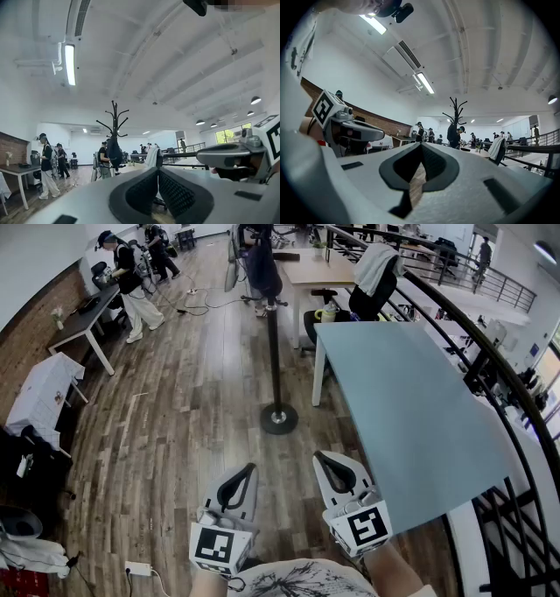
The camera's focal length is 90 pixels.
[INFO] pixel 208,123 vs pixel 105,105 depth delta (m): 1.3
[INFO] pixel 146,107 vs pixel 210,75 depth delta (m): 1.7
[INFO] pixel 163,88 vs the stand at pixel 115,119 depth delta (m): 2.7
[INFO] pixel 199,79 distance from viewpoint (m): 3.0
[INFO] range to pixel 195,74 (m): 2.9
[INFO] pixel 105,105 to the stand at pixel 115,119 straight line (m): 2.9
